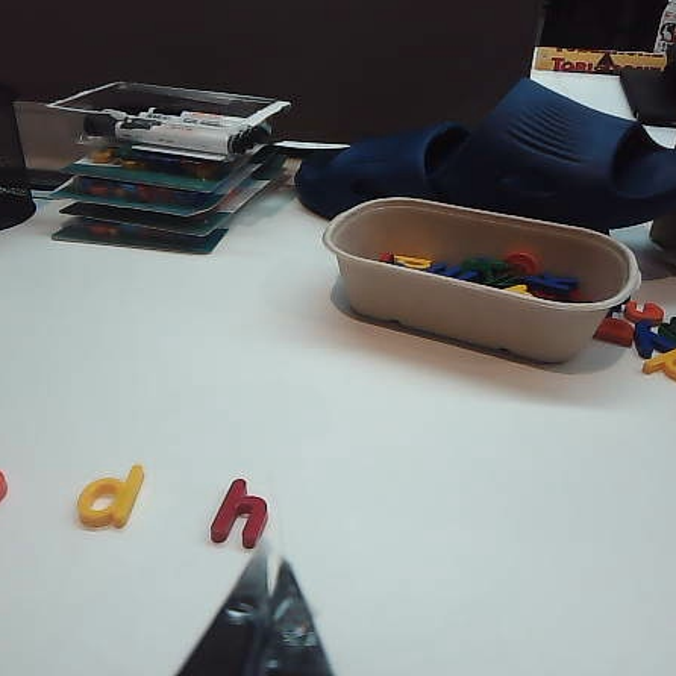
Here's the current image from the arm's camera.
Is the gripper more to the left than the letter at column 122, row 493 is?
no
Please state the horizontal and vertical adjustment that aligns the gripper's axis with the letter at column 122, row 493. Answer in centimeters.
8.8 left, then 14.6 down
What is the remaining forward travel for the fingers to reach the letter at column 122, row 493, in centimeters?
15.3
